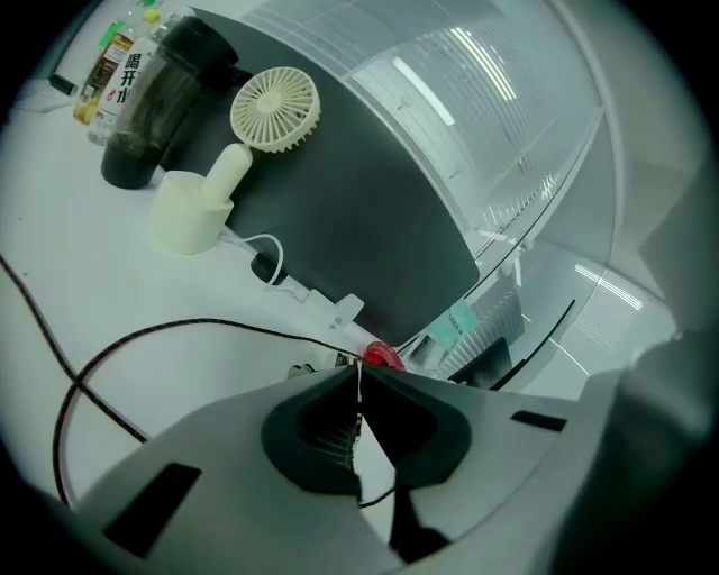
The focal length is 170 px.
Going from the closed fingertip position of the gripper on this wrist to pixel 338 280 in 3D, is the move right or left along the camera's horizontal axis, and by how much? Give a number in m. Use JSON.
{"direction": "left", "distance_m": 0.038}

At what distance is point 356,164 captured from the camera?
7.00 inches

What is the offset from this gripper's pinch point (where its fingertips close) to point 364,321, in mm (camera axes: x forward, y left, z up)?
(187, -2, -12)

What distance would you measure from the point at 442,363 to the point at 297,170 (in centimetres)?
49.3

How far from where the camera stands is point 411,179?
0.194 meters

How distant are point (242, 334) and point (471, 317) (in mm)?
461

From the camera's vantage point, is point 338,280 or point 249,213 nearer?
point 249,213

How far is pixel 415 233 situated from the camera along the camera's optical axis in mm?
230

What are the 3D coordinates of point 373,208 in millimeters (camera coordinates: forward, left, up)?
(207, -19, 99)

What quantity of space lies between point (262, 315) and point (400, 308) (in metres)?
0.217

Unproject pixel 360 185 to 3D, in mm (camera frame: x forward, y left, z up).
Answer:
(191, -2, 122)

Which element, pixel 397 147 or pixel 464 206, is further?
pixel 464 206

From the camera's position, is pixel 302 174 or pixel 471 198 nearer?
pixel 302 174

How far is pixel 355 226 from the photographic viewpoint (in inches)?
8.46

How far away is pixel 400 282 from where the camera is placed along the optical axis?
0.267 m

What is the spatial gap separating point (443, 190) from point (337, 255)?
9.35 inches

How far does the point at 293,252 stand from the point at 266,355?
13.7 centimetres

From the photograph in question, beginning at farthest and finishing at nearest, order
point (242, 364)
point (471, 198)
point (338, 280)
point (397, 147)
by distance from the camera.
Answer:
point (471, 198) > point (338, 280) > point (397, 147) > point (242, 364)

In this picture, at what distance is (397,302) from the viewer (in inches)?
11.25

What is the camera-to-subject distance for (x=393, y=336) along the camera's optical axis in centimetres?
32.7

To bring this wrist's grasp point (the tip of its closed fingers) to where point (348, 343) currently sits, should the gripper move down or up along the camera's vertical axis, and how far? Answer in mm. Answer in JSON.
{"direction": "down", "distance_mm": 36}

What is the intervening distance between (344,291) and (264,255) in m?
0.128

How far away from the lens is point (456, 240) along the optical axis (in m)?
0.246

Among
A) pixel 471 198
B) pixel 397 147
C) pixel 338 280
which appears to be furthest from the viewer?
pixel 471 198

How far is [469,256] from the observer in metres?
0.265

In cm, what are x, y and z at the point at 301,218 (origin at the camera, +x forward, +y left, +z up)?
(20.0, 7.2, 8.5)

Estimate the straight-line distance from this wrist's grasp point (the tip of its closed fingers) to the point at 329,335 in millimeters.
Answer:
134
